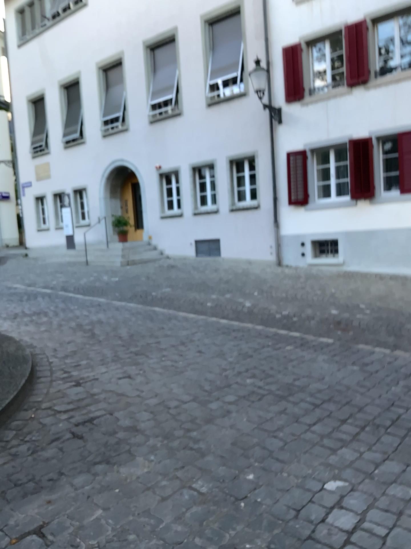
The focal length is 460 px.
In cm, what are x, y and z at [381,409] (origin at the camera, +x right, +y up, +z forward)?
(126, -101, 330)

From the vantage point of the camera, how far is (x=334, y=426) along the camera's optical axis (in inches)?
118

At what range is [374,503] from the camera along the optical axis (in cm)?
218

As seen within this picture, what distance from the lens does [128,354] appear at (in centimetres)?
465

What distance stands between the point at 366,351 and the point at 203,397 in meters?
2.15

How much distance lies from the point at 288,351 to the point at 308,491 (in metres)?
2.66

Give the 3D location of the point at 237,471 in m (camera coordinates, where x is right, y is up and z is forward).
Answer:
(0.17, -1.07, 2.43)

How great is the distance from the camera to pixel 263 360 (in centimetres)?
455

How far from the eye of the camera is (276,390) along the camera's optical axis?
12.0 feet

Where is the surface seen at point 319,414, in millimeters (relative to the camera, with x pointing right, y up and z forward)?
(794, -1008, 3203)

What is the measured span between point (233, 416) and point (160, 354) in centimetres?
167

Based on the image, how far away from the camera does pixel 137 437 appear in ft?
9.14

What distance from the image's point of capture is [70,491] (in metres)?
2.23

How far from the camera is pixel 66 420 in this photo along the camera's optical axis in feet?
9.86

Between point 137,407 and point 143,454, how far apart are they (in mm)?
688

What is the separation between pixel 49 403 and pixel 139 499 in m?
1.37

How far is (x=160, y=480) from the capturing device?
7.64ft
